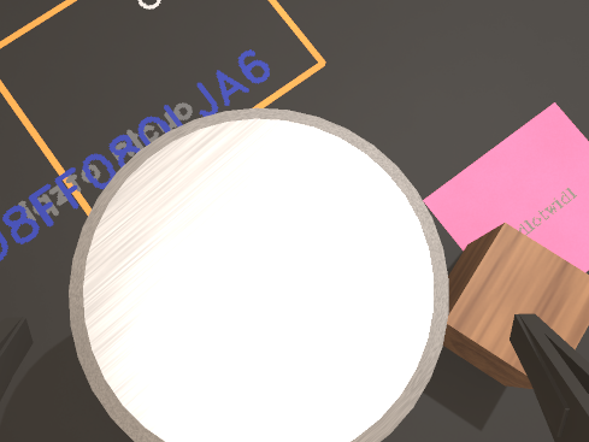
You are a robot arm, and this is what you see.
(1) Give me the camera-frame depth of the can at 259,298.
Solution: 11.1 cm.
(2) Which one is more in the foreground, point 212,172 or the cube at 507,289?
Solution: Point 212,172.
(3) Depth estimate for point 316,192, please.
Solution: 11.6 cm.
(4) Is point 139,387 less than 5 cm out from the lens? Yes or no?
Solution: No.
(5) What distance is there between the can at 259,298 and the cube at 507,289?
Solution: 10.5 cm.
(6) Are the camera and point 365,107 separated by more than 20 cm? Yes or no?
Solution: Yes.
